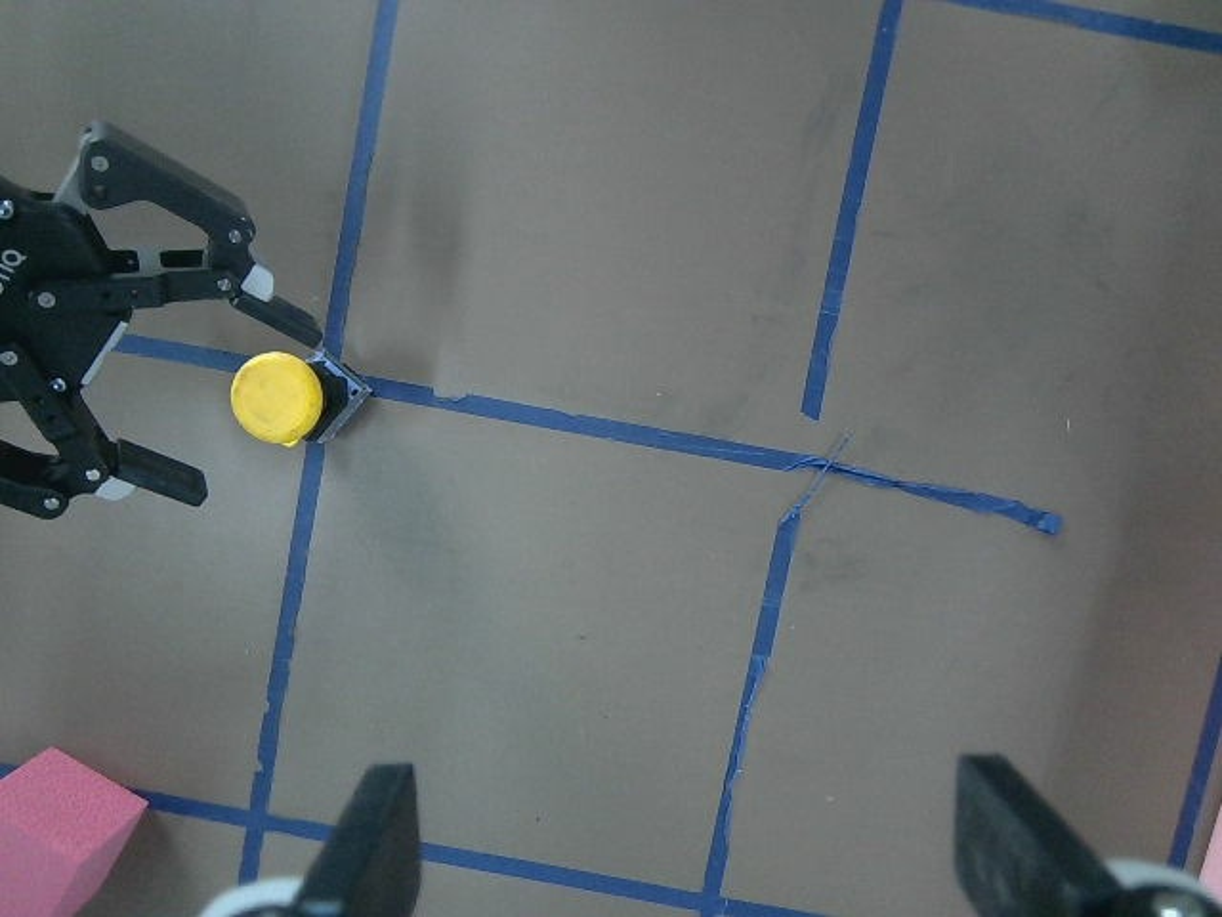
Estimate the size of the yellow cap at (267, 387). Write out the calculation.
Real size: about 3.8 cm
Edges: (244, 364), (309, 429)
Size in the image = sqrt((309 - 244)^2 + (429 - 364)^2) = 92 px
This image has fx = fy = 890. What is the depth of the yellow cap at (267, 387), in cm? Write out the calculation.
Depth = focal length * real size / size in the image = 890 * 3.8 / 92 = 36.8 cm
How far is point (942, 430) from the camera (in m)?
0.44
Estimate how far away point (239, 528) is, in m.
0.45
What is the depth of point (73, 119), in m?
0.44
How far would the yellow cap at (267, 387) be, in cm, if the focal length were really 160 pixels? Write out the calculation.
Depth = focal length * real size / size in the image = 160 * 3.8 / 92 = 6.6 cm
